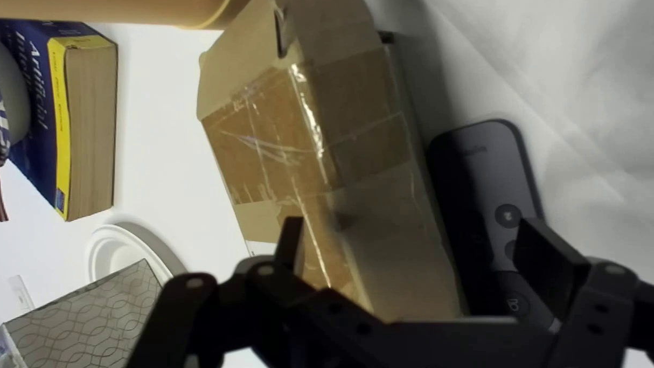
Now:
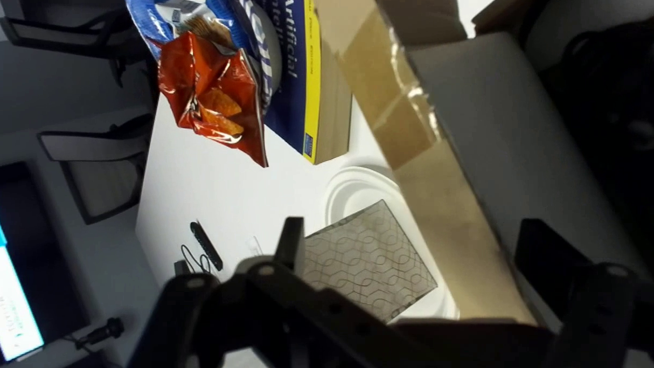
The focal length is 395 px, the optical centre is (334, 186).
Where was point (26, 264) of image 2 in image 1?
out of view
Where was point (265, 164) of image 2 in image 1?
[3, 217]
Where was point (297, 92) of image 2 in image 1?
[47, 146]
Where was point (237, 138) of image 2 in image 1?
out of view
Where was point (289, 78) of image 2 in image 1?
[39, 127]
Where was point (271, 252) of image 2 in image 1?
[39, 294]
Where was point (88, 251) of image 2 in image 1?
out of view
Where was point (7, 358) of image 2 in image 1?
out of view
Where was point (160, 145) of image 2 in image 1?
out of view
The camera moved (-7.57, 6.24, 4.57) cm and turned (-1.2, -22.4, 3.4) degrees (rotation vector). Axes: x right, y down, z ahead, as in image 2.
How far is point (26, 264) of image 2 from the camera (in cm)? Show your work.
In image 1: out of view, so can't triangulate
Depth by eye ≈ 243.4 cm
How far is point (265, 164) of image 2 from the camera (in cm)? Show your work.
In image 1: (3, 217)
Lens distortion: small
Corrected for the turn = (3, 217) rotated by (1.2, 22.4, -3.4) degrees = (211, 215)
Parallax in x = 211 - 265 = -54 px
Pixels from centre = 211 - 334 = -123 px
Depth = (focal length × move right - pixels from centre × move ahead) / parallax = (395 × (-7.57) - (-123) × 4.57) / (-54) = (-2990.15 - (-562.11)) / (-54) = -2428.04 / (-54) = 45.0 cm
